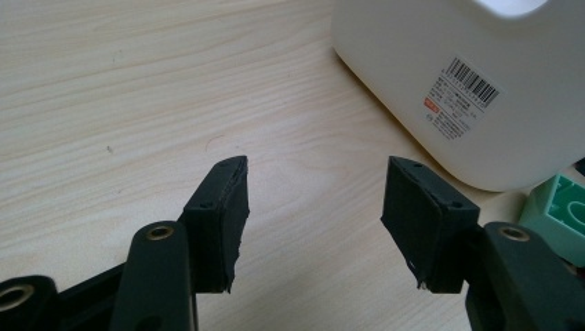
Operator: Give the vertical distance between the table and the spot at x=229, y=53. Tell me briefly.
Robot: Its height is 0.0 cm.
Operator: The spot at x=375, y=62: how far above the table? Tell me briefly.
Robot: It's 3.1 cm up.
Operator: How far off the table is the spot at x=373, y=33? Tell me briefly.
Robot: Its height is 4.5 cm.
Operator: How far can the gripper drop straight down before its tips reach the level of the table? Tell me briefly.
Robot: The drop is 4.4 cm.
